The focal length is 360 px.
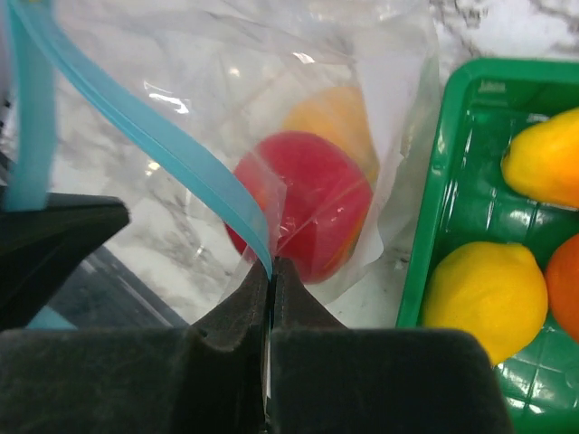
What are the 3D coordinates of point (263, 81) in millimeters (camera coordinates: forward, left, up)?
(310, 25, 121)

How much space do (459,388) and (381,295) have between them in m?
0.269

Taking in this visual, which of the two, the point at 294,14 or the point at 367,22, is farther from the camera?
the point at 294,14

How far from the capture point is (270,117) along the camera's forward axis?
31.0 centimetres

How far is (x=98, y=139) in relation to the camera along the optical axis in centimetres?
38.8

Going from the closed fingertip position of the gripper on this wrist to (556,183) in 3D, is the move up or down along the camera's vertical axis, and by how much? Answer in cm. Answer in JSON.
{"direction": "up", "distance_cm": 4.0}

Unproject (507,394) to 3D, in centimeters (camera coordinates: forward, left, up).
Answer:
(25.6, -15.7, -12.8)

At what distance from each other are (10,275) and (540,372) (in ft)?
1.037

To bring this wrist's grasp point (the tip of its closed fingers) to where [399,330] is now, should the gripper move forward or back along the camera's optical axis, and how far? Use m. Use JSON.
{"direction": "back", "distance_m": 0.116}

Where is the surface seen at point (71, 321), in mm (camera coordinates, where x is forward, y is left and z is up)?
(387, 243, -112)

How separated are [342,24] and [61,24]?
12.87 inches

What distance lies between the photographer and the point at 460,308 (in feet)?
0.677

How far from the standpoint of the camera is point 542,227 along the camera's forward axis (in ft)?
0.788

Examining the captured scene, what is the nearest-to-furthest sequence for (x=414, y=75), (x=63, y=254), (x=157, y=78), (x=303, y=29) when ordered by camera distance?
(x=63, y=254) < (x=414, y=75) < (x=303, y=29) < (x=157, y=78)

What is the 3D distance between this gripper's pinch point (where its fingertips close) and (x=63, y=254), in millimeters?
94

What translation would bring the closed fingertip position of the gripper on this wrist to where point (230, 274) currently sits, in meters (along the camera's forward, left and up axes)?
(0.189, 0.053, -0.033)

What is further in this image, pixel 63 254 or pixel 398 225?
pixel 398 225

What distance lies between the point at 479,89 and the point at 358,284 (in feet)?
0.545

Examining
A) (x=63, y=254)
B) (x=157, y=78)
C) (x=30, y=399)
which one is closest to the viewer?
(x=30, y=399)

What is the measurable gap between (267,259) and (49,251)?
0.092m

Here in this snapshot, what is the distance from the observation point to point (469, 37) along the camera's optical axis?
250 mm

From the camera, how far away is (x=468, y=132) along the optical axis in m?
0.252

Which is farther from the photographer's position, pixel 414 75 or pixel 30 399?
pixel 414 75

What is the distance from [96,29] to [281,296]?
41.4cm

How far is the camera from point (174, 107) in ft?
1.138

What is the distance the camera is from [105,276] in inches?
15.75

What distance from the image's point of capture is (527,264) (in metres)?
0.207
